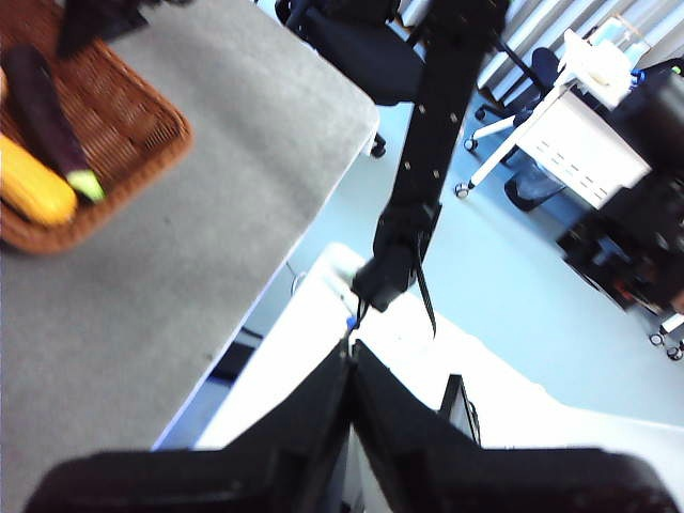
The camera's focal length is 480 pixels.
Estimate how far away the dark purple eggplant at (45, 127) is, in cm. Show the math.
Physical size ≈ 3.7 cm
Edges: (29, 135), (66, 119)
Size in the image = √((66 − 29)² + (135 − 119)²) = 40 px
Distance = focal length × physical size ÷ size in the image = 480 × 3.7 ÷ 40 = 44.4 cm
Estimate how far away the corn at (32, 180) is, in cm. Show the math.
Physical size ≈ 4.2 cm
Edges: (13, 205), (43, 166)
Size in the image = √((43 − 13)² + (205 − 166)²) = 49 px
Distance = focal length × physical size ÷ size in the image = 480 × 4.2 ÷ 49 = 41.1 cm
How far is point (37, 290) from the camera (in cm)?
41.8
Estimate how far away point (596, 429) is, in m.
0.725
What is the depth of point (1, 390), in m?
0.365
